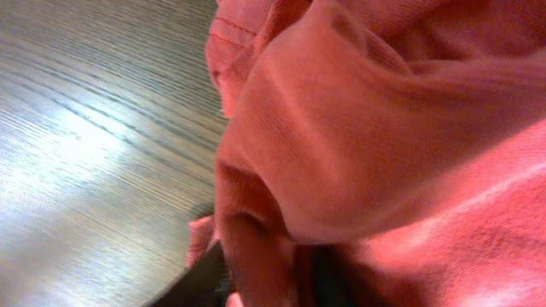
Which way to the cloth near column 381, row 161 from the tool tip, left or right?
Right
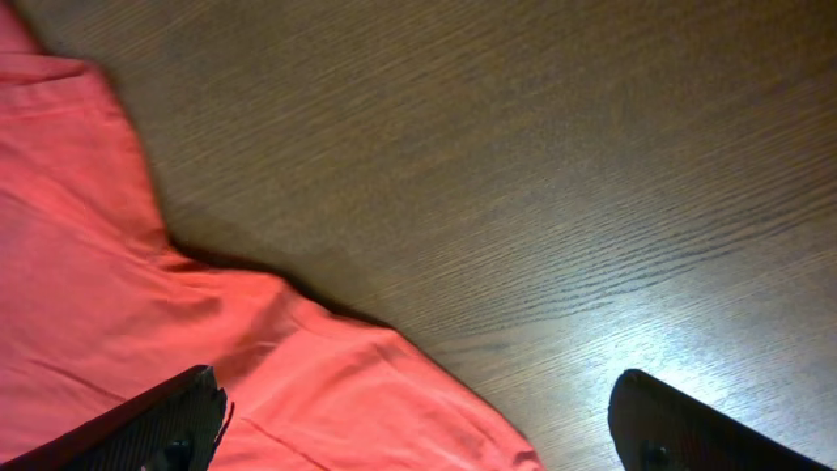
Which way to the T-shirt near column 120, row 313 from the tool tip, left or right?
Left
